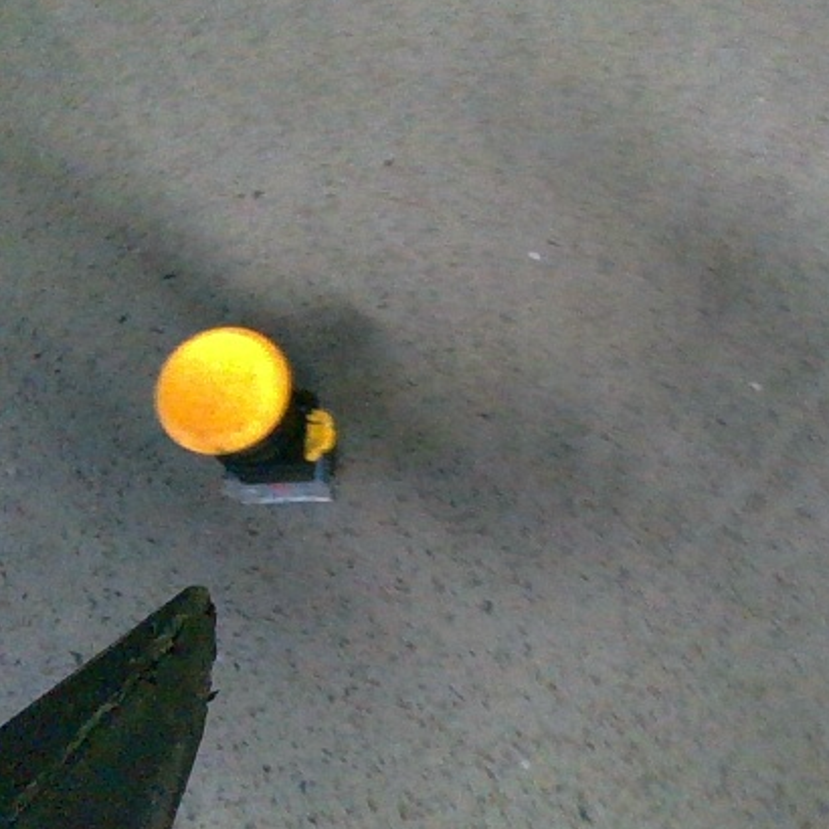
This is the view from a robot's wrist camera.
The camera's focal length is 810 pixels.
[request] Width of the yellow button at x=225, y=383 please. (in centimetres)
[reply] Roughly 3.9 centimetres.
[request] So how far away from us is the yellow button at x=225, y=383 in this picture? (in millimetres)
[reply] Roughly 229 millimetres.
